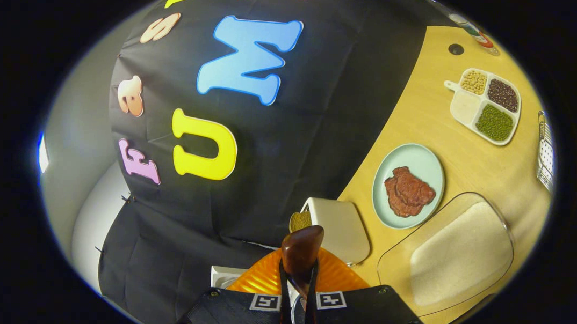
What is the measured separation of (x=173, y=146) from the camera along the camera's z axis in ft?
1.927

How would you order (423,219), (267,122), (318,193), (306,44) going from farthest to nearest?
(318,193) → (267,122) → (306,44) → (423,219)

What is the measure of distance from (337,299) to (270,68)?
0.539 metres

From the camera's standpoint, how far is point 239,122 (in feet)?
1.738

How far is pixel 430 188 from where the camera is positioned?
0.245 m

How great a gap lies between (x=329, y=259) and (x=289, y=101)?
472mm

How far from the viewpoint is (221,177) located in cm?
63.2

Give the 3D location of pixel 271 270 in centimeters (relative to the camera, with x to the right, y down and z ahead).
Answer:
(-1.3, 8.1, 9.2)

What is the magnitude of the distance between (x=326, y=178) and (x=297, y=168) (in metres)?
0.118

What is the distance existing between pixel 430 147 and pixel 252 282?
1.336ft

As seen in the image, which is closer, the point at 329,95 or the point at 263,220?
the point at 329,95

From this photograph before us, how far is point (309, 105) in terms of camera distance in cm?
48.0

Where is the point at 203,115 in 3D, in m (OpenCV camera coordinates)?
(-0.294, -0.186, 0.523)

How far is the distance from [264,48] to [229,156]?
1.413 ft

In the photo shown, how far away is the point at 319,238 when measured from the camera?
0.313 ft

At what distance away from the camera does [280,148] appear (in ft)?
1.865

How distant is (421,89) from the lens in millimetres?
305

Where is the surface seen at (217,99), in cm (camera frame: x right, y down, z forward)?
(-23.1, -23.3, 49.0)

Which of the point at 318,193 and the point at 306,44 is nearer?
the point at 306,44

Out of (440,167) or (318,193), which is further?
(318,193)

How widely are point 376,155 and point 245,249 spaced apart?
81.3cm

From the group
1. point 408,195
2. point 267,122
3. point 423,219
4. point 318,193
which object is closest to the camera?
point 423,219

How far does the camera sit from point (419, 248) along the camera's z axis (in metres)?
0.227
